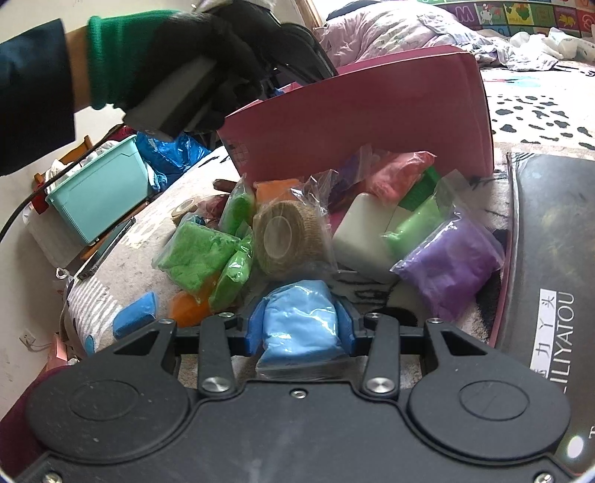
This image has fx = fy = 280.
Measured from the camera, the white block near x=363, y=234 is 0.15 meters away.
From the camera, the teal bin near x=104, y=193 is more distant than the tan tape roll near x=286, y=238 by 0.79 meters.
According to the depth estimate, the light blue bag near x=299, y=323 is 0.11 meters from the camera.
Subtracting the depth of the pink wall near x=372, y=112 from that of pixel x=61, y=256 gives 0.83 meters.
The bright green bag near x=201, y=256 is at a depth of 0.19 meters.
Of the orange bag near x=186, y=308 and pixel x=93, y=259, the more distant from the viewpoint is pixel x=93, y=259.
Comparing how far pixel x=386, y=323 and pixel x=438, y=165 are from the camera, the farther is pixel x=438, y=165.
